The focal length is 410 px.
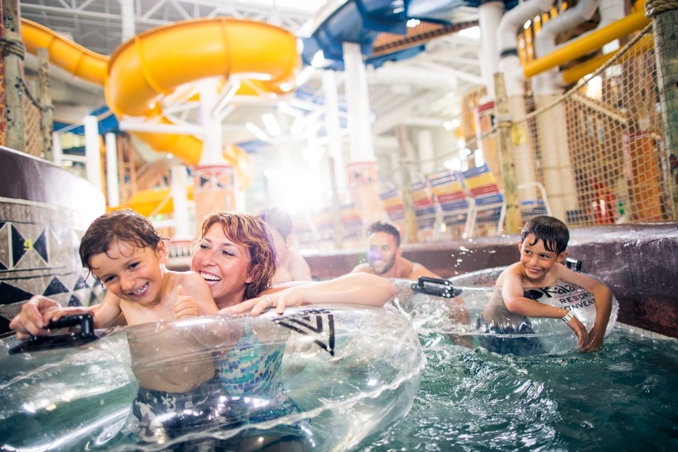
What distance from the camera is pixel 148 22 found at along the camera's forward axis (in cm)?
1095

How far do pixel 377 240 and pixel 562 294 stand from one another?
163 cm

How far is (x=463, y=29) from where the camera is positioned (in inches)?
370

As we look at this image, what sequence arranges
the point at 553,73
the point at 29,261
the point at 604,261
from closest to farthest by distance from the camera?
1. the point at 29,261
2. the point at 604,261
3. the point at 553,73

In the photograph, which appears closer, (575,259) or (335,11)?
(575,259)

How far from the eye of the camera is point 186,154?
10398mm

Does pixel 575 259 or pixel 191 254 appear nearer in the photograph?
pixel 191 254

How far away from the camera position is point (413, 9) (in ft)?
27.2

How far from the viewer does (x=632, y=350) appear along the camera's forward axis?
87.4 inches

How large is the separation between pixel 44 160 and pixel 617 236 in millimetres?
3646

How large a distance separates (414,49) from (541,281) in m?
9.36

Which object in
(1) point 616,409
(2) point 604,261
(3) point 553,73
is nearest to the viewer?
(1) point 616,409

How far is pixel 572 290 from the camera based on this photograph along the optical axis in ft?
7.68

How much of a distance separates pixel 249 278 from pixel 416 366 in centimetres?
78

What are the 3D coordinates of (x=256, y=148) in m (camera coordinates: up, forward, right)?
(3.02, 15.95, -3.22)

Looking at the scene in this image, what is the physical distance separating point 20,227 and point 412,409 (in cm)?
219

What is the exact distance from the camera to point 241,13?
37.5 feet

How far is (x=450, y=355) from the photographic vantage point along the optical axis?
2424 millimetres

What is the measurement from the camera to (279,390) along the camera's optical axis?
63.5 inches

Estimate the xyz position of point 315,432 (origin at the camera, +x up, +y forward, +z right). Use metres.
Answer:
(-0.73, 1.45, -0.08)

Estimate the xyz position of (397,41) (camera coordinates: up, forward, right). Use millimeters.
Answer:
(4513, 10047, 1438)

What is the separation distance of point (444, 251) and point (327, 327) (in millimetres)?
3107
